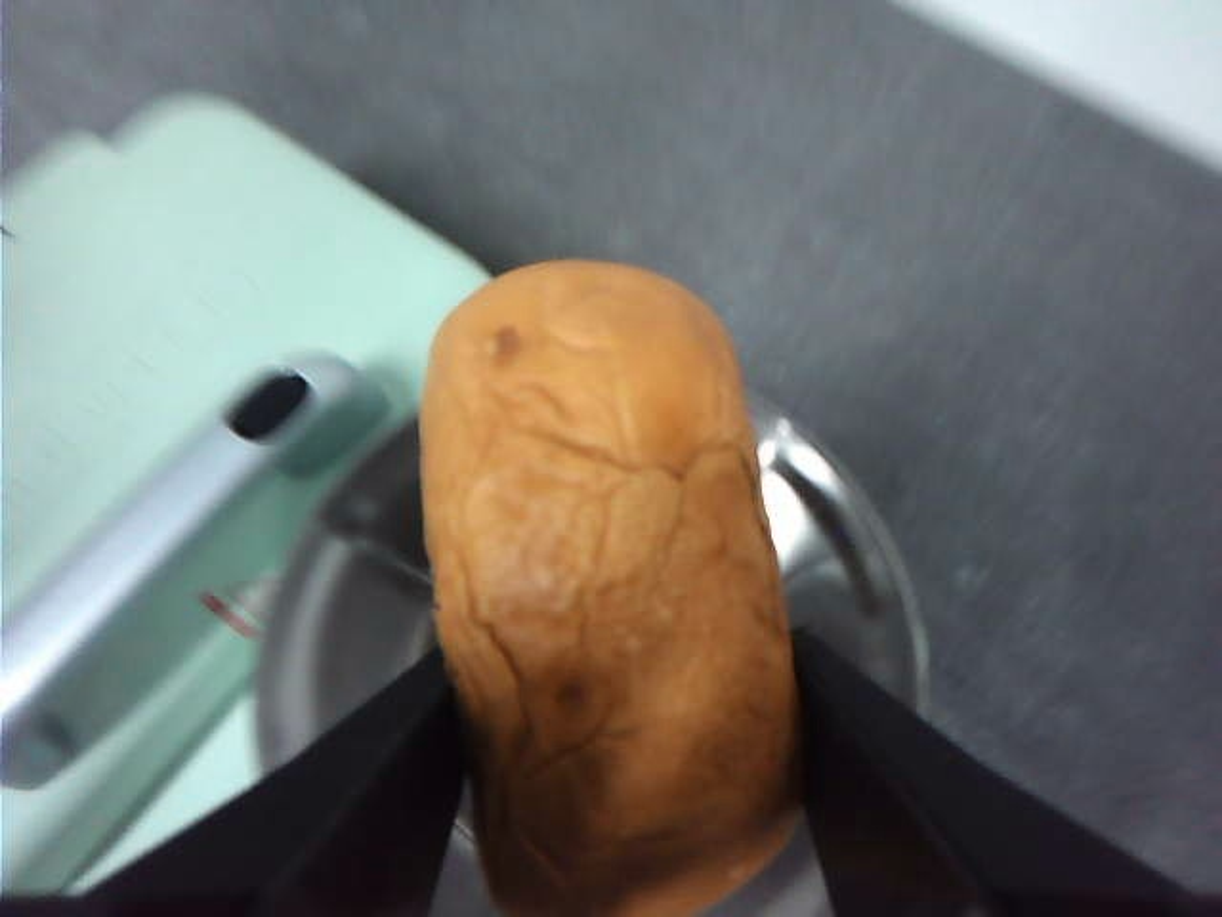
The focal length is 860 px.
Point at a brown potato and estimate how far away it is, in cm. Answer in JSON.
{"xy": [613, 625], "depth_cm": 9.1}
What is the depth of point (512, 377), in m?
0.10
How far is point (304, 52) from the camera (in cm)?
44.4
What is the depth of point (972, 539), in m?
0.36
